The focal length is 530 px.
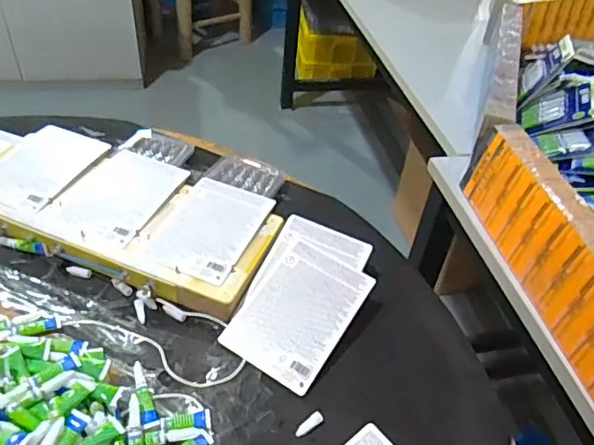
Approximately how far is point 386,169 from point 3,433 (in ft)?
6.148

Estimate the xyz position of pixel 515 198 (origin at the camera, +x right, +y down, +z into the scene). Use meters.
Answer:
(0.299, -0.033, 0.739)

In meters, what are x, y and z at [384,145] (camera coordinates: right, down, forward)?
(0.379, -0.334, 2.322)

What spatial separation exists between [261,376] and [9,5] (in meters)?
2.185

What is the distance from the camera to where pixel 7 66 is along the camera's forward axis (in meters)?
2.319

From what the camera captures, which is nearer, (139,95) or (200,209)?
(200,209)

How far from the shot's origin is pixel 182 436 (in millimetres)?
521

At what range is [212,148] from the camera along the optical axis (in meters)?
0.898

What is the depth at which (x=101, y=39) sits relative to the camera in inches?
90.52

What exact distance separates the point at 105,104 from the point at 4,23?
0.503 metres

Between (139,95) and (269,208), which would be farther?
(139,95)

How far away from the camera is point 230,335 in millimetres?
614

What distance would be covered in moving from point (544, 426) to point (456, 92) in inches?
33.48

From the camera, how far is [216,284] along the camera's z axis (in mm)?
633

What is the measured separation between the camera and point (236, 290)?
629 millimetres

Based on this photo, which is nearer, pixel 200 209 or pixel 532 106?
pixel 200 209

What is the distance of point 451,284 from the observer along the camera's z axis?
65.24 inches

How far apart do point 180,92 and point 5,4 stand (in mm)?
790

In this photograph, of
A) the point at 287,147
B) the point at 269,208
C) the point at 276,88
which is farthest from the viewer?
the point at 276,88

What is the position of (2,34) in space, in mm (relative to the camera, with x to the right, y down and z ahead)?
(-1242, -791, 2220)

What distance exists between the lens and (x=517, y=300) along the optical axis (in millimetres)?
716

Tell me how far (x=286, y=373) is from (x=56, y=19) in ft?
7.077

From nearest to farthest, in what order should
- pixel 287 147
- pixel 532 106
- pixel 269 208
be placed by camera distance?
pixel 269 208 < pixel 532 106 < pixel 287 147
